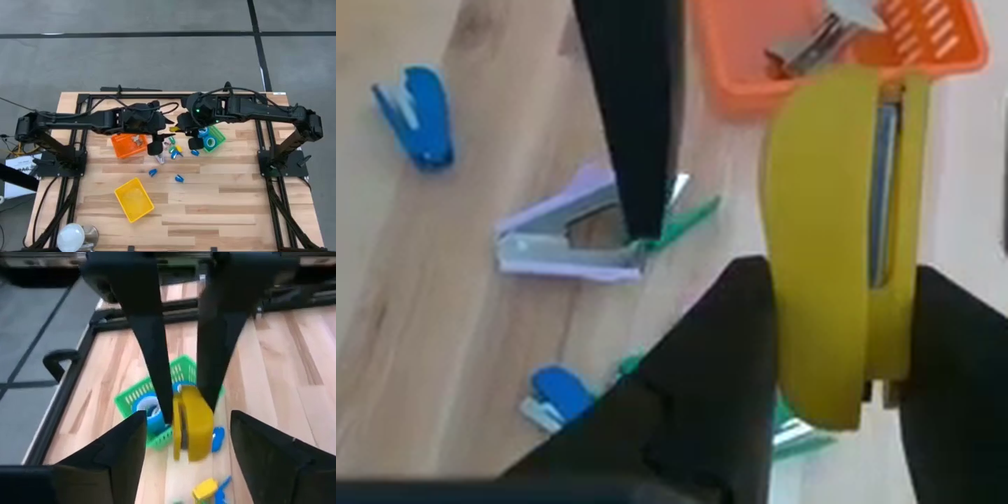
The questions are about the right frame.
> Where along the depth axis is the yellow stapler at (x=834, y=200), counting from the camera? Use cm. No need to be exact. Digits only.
9
